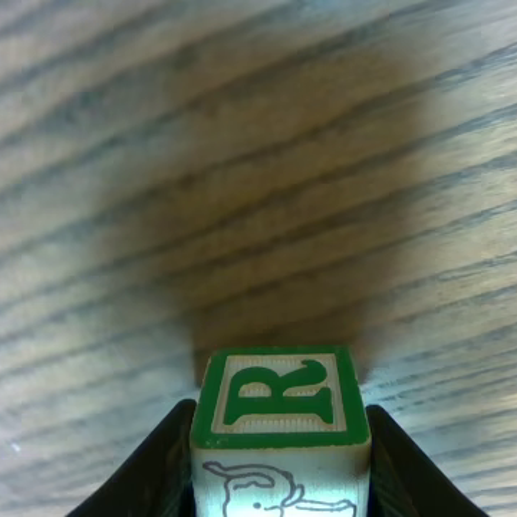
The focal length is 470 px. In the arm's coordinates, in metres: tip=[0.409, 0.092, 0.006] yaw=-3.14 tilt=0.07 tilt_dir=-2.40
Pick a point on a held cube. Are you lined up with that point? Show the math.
Held cube: at (275, 410)
Where the gripper would land: (292, 427)
Error right in the picture ≈ -0.003 m
Error up in the picture ≈ 0.013 m
Picture right, in the arm's axes = (cos(yaw), sin(yaw)) = (cos(-3.14), sin(-3.14)) = (-1.000, -0.002)
Picture up, in the arm's axes = (-sin(yaw), cos(yaw)) = (0.002, -1.000)
Move = error right × picture right + error up × picture up = -0.003 × (-1.000, -0.002) + 0.013 × (0.002, -1.000) = (0.003, -0.013) m
New position = tip + move = (0.409, 0.092) + (0.003, -0.013) = (0.412, 0.079) m
Distance to move = √(0.003² + (-0.013)²) = 0.013 m
Lined up (within 0.02 m)? 0.013 < 0.02, so yes
